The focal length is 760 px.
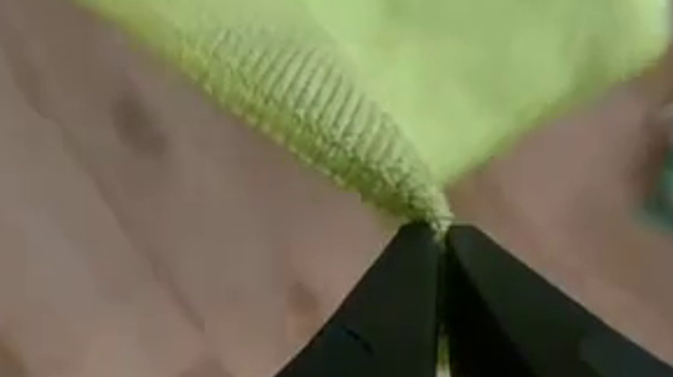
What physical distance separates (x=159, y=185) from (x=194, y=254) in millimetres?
35

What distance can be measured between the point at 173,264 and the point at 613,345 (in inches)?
11.29

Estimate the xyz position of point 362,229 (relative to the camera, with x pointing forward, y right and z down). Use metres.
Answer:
(0.338, 0.012, 0.018)

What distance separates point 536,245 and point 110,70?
0.689 ft

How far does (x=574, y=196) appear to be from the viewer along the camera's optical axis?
33.6 centimetres

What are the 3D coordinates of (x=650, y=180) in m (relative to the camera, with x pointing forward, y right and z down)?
(0.336, 0.143, -0.004)

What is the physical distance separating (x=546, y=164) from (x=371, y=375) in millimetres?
290

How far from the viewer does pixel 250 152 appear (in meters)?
0.343

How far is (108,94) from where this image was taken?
0.349 m

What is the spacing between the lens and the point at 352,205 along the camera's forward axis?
0.339 metres

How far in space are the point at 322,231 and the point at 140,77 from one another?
11.0 centimetres

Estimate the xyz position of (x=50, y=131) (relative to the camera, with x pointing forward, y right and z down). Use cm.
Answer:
(34.8, -13.0, -2.7)

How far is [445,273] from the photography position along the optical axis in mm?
92

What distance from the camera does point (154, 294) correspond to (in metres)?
0.337

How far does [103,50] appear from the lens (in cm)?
35.2

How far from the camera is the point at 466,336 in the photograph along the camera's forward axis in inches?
3.43

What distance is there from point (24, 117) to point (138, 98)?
0.173 feet

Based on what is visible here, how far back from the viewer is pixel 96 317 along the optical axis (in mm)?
337
